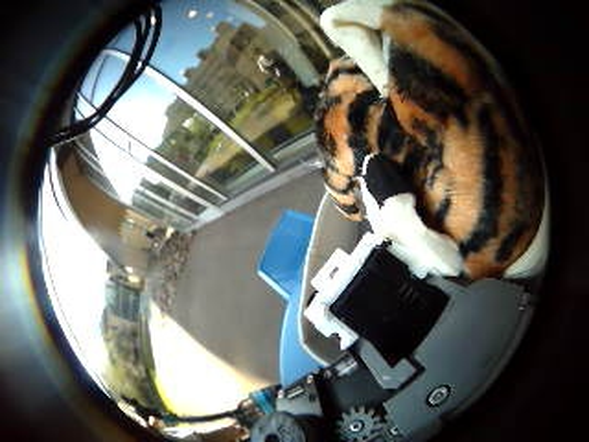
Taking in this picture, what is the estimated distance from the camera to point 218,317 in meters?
1.524

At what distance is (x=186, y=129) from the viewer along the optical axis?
1.170 metres

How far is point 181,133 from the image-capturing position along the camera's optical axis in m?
1.195

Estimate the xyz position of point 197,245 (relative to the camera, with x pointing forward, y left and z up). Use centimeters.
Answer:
(292.5, 227.2, -69.3)

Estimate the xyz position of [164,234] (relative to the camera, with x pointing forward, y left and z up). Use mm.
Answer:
(3931, 4662, -651)

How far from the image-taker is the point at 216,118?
3.469 feet

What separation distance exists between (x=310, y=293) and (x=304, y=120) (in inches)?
60.30

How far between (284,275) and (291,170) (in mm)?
1210

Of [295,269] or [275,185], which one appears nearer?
[295,269]

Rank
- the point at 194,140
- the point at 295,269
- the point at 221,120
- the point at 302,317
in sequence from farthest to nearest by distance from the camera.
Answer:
the point at 194,140
the point at 221,120
the point at 295,269
the point at 302,317

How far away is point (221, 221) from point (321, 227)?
2800mm

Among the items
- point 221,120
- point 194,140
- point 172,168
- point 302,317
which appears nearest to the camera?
point 302,317

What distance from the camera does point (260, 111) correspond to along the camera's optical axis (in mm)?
1140

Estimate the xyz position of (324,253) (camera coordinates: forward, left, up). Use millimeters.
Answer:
(185, -44, -49)

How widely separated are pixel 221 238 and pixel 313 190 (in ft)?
5.924

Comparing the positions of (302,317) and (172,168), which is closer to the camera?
(302,317)

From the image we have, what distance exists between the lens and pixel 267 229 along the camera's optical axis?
1667 mm

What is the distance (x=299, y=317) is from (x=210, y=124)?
1.717m

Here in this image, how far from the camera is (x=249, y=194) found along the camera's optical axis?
1986mm

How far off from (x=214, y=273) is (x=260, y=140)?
6.806ft

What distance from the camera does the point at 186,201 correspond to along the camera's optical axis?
2416mm

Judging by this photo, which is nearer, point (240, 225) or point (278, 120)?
point (278, 120)

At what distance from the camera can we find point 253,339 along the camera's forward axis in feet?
3.662
